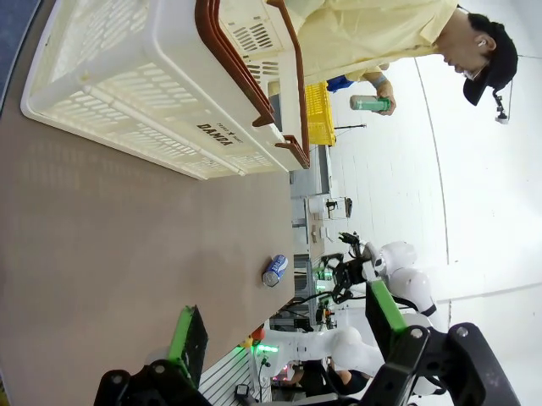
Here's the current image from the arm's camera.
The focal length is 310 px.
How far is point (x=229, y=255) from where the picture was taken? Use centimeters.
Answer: 67.1 centimeters
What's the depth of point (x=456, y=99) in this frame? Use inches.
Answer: 162.7 inches
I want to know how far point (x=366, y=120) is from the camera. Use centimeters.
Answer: 468.5 centimeters
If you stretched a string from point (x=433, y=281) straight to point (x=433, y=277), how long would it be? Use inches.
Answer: 2.1 inches
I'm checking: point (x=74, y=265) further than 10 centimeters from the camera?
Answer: yes
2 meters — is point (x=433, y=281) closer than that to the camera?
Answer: no
